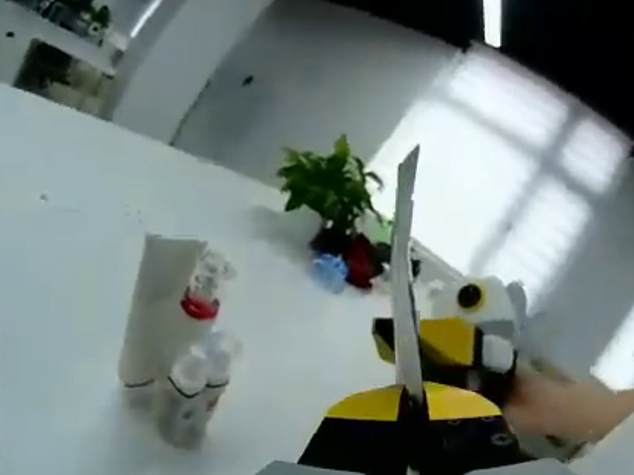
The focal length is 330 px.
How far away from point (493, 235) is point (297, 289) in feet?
5.892

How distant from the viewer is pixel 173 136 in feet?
9.284

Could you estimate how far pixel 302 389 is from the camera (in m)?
0.449

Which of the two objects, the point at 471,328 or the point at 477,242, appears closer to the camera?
the point at 471,328

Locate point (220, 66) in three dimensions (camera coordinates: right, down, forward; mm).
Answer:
(-1190, -1868, 3202)

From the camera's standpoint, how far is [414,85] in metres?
2.379

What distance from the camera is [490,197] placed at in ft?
6.783

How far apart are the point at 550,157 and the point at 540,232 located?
23.03 inches

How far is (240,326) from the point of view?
509 millimetres

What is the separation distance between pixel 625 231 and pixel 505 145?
3.746 ft

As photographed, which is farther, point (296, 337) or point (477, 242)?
point (477, 242)

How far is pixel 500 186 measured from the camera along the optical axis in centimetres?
203.5

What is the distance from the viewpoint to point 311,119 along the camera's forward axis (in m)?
2.721

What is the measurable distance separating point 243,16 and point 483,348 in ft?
10.057

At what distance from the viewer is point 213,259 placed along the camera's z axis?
0.289 m

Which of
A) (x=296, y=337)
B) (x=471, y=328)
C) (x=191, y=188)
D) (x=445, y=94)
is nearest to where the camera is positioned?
(x=471, y=328)

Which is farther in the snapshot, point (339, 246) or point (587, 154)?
point (587, 154)

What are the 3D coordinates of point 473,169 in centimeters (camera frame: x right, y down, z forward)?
(111.5, -50.7, 213.6)

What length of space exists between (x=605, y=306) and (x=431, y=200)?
1540 mm

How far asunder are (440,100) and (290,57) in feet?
5.140

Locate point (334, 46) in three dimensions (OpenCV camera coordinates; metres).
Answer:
(0.064, -1.796, 2.717)

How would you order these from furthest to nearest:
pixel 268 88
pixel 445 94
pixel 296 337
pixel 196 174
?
pixel 268 88
pixel 445 94
pixel 196 174
pixel 296 337

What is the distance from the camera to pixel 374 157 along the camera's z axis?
2.471 meters
